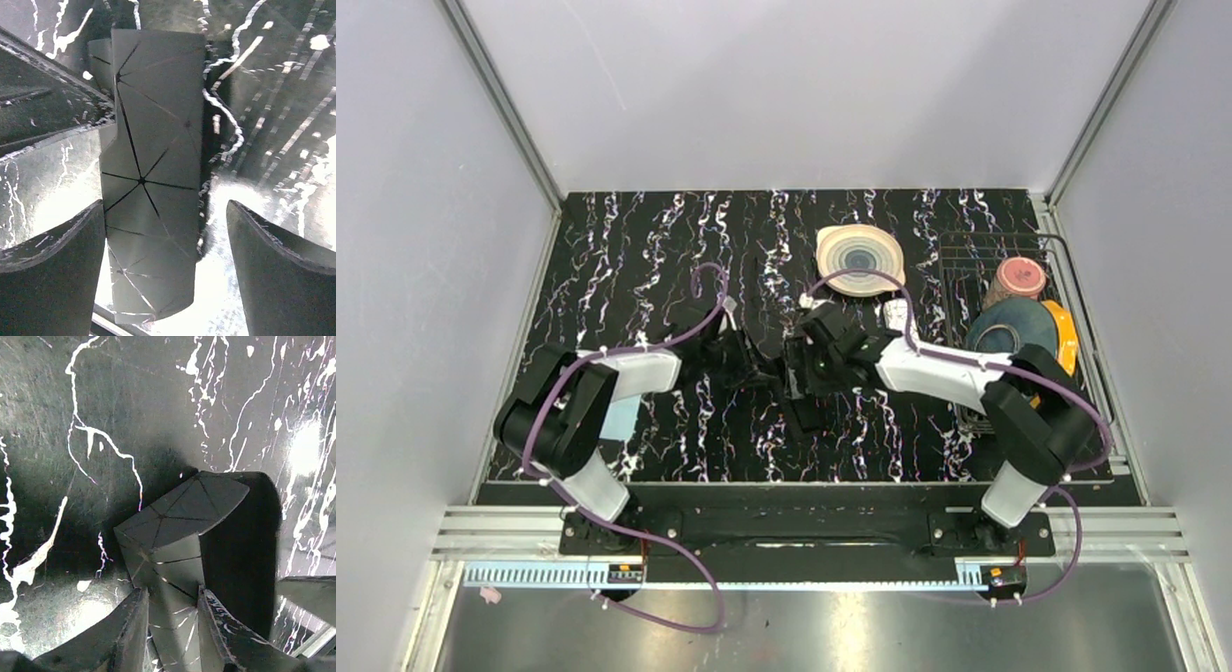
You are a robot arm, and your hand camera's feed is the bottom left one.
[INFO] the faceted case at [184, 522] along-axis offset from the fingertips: 1.3 centimeters.
